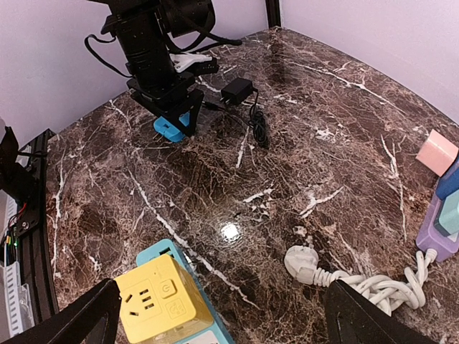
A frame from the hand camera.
Prompt: If grasping right here misses the purple power strip, was the gripper too far to the right or left in the camera view?
Response: left

Prompt: Split the photo with one vertical cut so the white plug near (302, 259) and the purple power strip land in different parts: is the purple power strip in the right or left part?
Response: right

Prompt: With one ping from a sonar on the camera, would it pick up the echo off the purple power strip before the one off the black adapter near (239, 89)?
Response: yes

Prompt: If pixels are streamed from the bottom row upward, does the black adapter near (239, 89) arrive after the yellow adapter near (165, 311)?
Response: yes

Prompt: Say someone nudges the white plug straight away from the middle of the picture. Would it slide right or left?
Response: right

Prompt: In a horizontally mirrored copy of this shot, the pink block near (432, 150) sits on which side of the yellow adapter near (165, 311), right or left?
Response: left

